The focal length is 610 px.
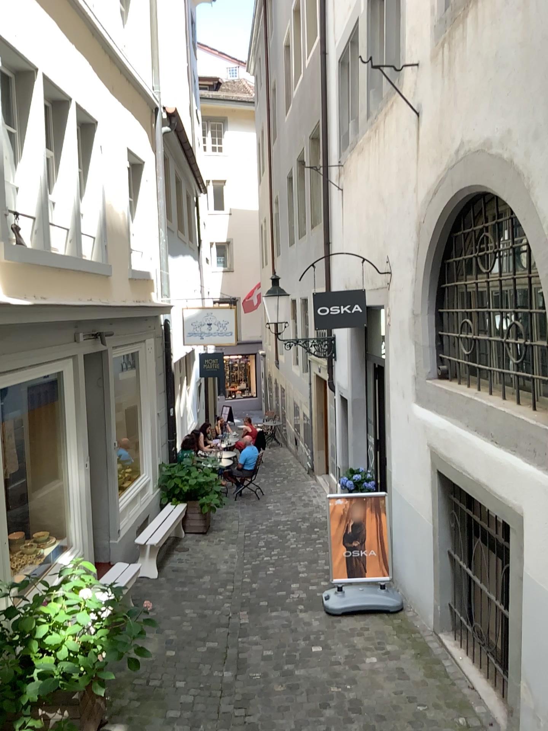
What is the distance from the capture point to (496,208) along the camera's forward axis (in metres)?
4.19

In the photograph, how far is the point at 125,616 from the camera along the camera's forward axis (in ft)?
13.9

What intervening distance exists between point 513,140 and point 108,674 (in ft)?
13.5

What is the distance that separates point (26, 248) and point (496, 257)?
3579 mm

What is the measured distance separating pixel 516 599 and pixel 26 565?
11.8ft

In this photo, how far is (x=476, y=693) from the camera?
4.50 meters

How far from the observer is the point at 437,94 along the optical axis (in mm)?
4609

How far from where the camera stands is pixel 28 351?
4.91 metres

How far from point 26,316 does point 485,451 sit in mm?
3441

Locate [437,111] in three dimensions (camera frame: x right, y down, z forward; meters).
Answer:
(1.22, -1.90, 4.61)

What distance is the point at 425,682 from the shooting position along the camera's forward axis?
15.5ft

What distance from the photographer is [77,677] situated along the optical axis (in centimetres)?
385

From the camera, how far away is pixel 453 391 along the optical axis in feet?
15.9

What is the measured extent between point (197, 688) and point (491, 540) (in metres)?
2.46

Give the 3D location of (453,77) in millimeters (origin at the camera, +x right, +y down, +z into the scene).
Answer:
(1246, -1994, 4258)

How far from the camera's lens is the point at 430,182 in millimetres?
4730

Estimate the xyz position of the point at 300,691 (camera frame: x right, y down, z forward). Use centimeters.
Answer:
(18, 246, 459)
